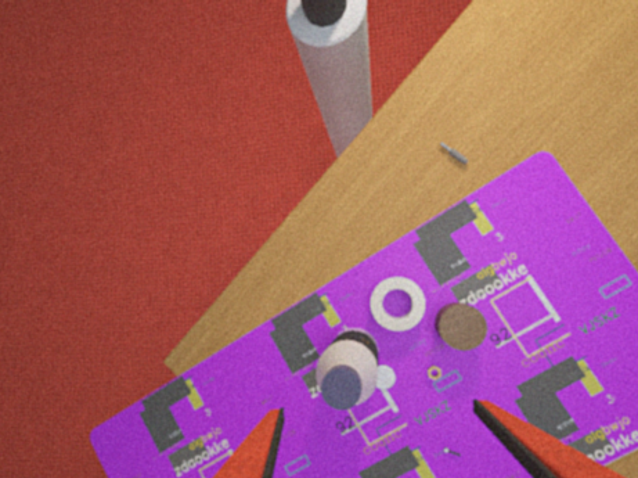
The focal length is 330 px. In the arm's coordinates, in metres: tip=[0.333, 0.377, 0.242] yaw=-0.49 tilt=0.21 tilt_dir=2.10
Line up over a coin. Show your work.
Coin: pixel (385, 377)
Where the gripper would land: (381, 321)
Offset right in the picture ≈ 0.002 m
Offset up in the picture ≈ -0.063 m
Picture right, in the arm's axes = (cos(yaw), sin(yaw)) = (cos(-0.49), sin(-0.49)) = (0.882, -0.471)
Picture up, in the arm's axes = (-sin(yaw), cos(yaw)) = (0.471, 0.882)
Move = offset right × picture right + offset up × picture up = 0.002 × (0.882, -0.471) + (-0.063) × (0.471, 0.882) = (-0.028, -0.057) m
Goal = tip + move = (0.333, 0.377) + (-0.028, -0.057) = (0.305, 0.320) m
Distance to move = √((-0.028)² + (-0.057)²) = 0.064 m
Lined up before the move (within 0.02 m)? 0.064 ≥ 0.02, so no
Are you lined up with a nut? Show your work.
Nut: pixel (438, 374)
Where the gripper would land: (381, 321)
Offset right in the picture ≈ 0.056 m
Offset up in the picture ≈ -0.058 m
Picture right, in the arm's axes = (cos(yaw), sin(yaw)) = (cos(-0.49), sin(-0.49)) = (0.882, -0.471)
Picture up, in the arm's axes = (-sin(yaw), cos(yaw)) = (0.471, 0.882)
Move = offset right × picture right + offset up × picture up = 0.056 × (0.882, -0.471) + (-0.058) × (0.471, 0.882) = (0.022, -0.078) m
Goal = tip + move = (0.333, 0.377) + (0.022, -0.078) = (0.355, 0.299) m
Distance to move = √(0.022² + (-0.078)²) = 0.081 m
Lined up (within 0.02 m)? 0.081 ≥ 0.02, so no
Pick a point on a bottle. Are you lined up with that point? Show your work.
Bottle: pixel (348, 365)
Where the gripper would land: (381, 321)
Offset right in the picture ≈ -0.026 m
Offset up in the picture ≈ -0.022 m
Picture right, in the arm's axes = (cos(yaw), sin(yaw)) = (cos(-0.49), sin(-0.49)) = (0.882, -0.471)
Picture up, in the arm's axes = (-sin(yaw), cos(yaw)) = (0.471, 0.882)
Move = offset right × picture right + offset up × picture up = -0.026 × (0.882, -0.471) + (-0.022) × (0.471, 0.882) = (-0.033, -0.007) m
Goal = tip + move = (0.333, 0.377) + (-0.033, -0.007) = (0.300, 0.370) m
Distance to move = √((-0.033)² + (-0.007)²) = 0.034 m
Lined up (within 0.02 m)? 0.034 ≥ 0.02, so no
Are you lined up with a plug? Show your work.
Plug: pixel (456, 154)
Where the gripper would land: (381, 321)
Offset right in the picture ≈ 0.086 m
Offset up in the picture ≈ 0.174 m
Picture right, in the arm's axes = (cos(yaw), sin(yaw)) = (cos(-0.49), sin(-0.49)) = (0.882, -0.471)
Picture up, in the arm's axes = (-sin(yaw), cos(yaw)) = (0.471, 0.882)
Move = offset right × picture right + offset up × picture up = 0.086 × (0.882, -0.471) + 0.174 × (0.471, 0.882) = (0.158, 0.113) m
Goal = tip + move = (0.333, 0.377) + (0.158, 0.113) = (0.491, 0.490) m
Distance to move = √(0.158² + 0.113²) = 0.194 m
Lined up (within 0.02 m)? 0.194 ≥ 0.02, so no
